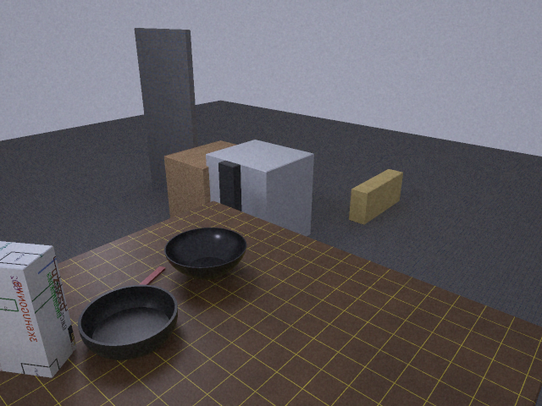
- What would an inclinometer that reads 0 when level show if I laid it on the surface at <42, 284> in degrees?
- 90 deg
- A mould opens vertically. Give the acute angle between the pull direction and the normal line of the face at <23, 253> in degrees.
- 0 deg
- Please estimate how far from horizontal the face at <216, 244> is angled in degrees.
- 49 deg
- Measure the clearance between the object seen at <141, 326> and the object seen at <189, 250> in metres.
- 0.043 m
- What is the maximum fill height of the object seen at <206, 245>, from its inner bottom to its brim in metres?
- 0.040 m
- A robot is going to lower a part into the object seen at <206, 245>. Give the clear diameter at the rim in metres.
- 0.123 m
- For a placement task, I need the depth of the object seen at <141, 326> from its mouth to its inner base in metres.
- 0.029 m
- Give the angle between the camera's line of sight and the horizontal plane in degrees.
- 24 deg
